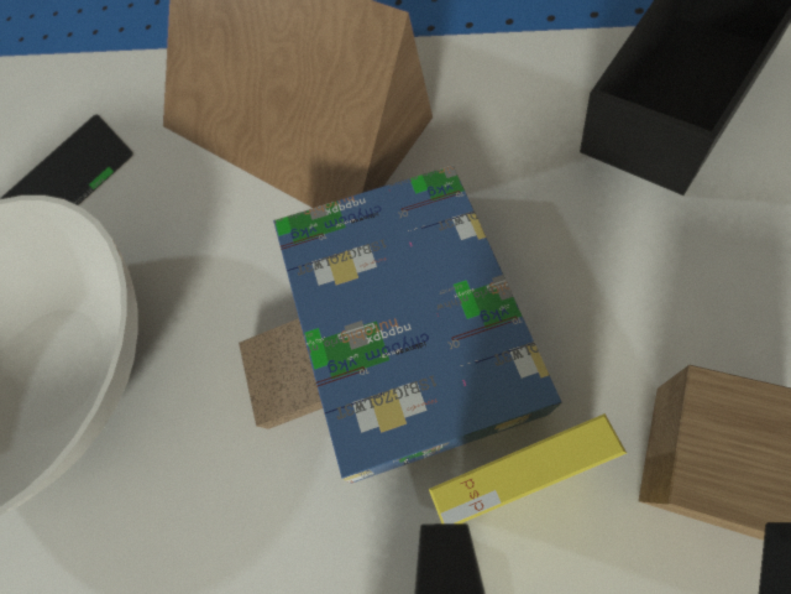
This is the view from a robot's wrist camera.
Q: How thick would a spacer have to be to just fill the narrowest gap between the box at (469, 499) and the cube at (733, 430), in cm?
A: 2.0
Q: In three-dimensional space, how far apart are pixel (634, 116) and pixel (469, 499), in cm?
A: 17.4
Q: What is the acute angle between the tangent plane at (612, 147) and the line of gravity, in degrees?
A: 0
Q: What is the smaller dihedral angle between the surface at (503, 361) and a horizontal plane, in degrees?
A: 10
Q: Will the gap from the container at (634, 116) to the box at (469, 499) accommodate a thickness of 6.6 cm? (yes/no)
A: Yes
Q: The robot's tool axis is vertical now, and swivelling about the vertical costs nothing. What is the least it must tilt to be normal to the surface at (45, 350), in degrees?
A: 0
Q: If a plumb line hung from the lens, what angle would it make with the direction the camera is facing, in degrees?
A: 24
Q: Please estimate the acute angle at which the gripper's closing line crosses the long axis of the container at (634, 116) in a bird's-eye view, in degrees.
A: 54
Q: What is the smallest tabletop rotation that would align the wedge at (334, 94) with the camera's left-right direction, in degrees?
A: 35
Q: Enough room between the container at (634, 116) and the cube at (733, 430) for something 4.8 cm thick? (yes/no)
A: Yes
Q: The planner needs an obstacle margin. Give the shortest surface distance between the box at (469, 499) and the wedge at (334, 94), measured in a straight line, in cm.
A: 14.0
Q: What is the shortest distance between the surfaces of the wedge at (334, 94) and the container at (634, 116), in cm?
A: 8.2
